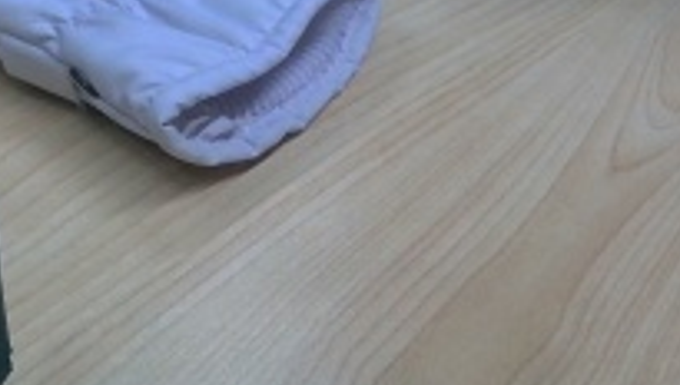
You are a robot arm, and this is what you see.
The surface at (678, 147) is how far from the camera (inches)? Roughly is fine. 9 inches
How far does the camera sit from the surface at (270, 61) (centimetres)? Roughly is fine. 20 centimetres
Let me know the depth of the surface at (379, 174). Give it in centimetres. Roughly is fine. 20 centimetres
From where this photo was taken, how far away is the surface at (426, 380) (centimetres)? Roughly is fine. 15 centimetres
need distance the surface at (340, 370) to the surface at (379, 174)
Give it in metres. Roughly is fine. 0.07 metres
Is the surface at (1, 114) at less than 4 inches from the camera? no
